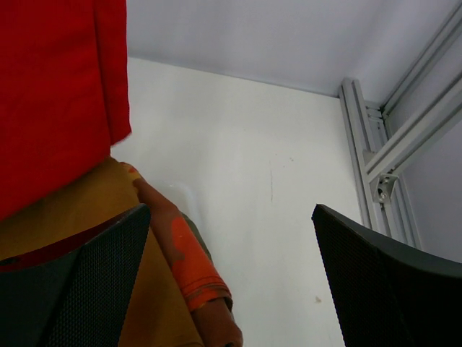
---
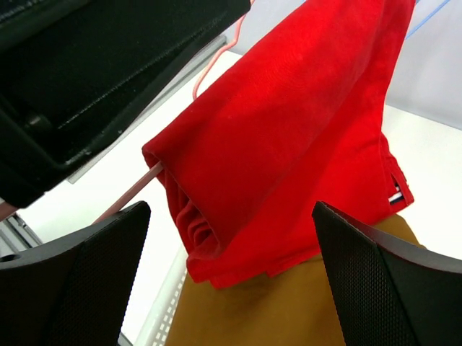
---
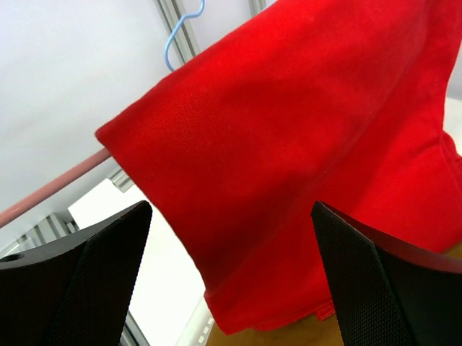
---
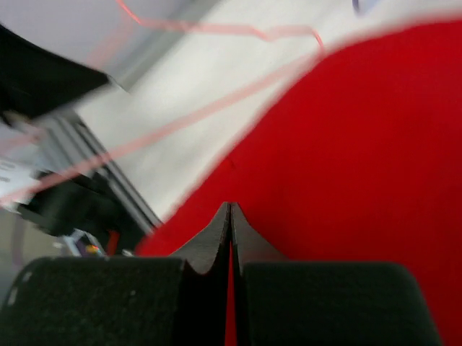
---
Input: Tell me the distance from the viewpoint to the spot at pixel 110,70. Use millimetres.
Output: around 648 millimeters
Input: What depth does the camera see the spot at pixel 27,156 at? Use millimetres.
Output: around 626 millimeters
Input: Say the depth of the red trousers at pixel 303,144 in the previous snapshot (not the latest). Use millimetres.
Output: around 150 millimeters
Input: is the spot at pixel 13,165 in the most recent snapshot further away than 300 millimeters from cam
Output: yep
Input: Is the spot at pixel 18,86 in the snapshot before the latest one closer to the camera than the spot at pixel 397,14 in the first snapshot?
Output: yep
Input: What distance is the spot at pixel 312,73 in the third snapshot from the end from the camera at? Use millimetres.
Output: around 191 millimeters
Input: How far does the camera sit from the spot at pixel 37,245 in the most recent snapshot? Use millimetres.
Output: around 514 millimeters
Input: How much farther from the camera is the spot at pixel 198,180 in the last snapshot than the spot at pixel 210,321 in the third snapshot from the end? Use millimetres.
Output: 185 millimeters
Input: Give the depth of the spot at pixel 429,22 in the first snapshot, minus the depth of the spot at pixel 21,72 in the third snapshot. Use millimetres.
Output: 102 millimeters
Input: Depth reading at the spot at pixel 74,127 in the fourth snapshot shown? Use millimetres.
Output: around 624 millimeters
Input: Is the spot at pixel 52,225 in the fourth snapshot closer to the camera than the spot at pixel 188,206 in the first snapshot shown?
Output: yep
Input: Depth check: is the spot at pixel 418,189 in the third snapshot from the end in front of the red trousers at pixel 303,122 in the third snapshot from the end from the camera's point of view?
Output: nope
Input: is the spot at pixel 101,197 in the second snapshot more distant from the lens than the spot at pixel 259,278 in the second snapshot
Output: yep
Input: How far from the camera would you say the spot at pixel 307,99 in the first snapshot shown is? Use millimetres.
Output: around 706 millimeters
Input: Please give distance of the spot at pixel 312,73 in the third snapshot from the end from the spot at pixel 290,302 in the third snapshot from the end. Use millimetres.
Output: around 213 millimeters
